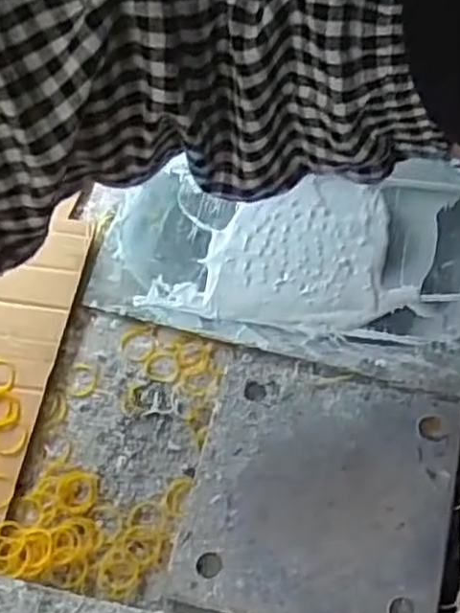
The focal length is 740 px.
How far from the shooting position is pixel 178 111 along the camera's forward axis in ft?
0.98

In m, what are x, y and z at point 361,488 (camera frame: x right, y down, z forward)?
(0.098, 0.136, 0.537)

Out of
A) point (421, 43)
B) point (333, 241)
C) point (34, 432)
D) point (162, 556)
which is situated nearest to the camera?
point (421, 43)

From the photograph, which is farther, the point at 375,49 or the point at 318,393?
the point at 318,393

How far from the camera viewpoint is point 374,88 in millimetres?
290

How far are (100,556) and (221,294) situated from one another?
0.23 m

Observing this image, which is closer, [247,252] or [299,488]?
[299,488]

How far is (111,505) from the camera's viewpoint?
55.5cm

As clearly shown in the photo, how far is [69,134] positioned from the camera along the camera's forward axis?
0.28 metres

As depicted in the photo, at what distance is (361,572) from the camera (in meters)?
0.51

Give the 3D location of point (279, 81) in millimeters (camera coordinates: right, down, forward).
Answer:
(21, -92, 312)

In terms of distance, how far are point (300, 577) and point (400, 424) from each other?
5.53 inches

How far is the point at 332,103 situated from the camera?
11.53 inches

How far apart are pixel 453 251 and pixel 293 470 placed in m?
0.24

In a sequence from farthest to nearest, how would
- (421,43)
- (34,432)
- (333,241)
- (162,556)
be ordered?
(333,241) → (34,432) → (162,556) → (421,43)

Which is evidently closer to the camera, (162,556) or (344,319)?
(162,556)

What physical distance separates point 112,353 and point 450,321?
28.1 centimetres

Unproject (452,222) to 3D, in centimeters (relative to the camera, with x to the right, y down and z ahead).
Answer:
(19.3, -7.2, 63.6)

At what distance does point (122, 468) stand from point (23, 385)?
108 millimetres

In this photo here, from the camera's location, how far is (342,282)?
2.056ft

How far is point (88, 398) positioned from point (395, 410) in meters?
0.25

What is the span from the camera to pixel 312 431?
1.857 feet

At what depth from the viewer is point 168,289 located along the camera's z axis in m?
0.64
